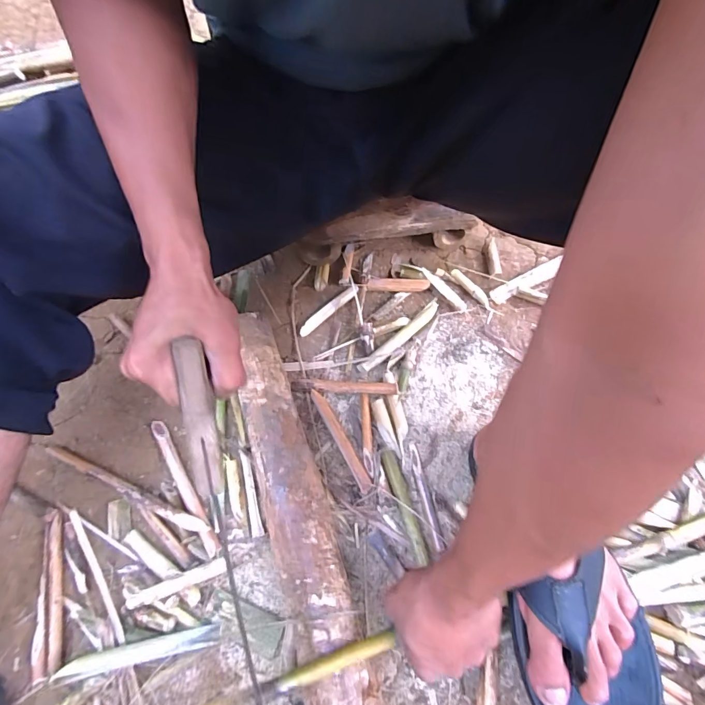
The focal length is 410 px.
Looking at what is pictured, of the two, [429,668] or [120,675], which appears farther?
[120,675]

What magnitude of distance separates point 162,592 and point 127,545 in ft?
0.218

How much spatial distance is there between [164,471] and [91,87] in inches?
15.03

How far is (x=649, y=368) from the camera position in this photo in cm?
14.1

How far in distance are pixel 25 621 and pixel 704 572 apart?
0.686 m

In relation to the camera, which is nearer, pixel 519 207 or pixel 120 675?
pixel 519 207

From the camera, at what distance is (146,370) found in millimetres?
281

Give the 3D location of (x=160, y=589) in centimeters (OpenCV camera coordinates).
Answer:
(-19.2, 23.8, 40.9)

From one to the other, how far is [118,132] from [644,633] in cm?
57.2

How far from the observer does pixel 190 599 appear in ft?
1.358

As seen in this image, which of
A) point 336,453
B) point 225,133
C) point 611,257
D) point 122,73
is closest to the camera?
point 611,257

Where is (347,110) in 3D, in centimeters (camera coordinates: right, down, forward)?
(-0.4, -21.3, 35.9)

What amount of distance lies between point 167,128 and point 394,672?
51.4cm

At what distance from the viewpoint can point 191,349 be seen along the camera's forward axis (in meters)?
0.287

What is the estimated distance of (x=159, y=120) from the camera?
0.295 meters

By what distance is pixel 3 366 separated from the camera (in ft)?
1.121

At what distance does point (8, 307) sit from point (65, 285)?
0.148 feet

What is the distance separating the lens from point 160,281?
0.298m

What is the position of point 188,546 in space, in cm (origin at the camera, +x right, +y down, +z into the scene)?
(-17.8, 21.0, 44.2)

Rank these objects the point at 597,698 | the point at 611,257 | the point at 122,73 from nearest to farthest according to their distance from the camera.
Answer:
1. the point at 611,257
2. the point at 122,73
3. the point at 597,698

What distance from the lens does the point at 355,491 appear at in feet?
1.523

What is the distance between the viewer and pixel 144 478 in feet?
1.572

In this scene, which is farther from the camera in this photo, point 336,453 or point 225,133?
point 336,453
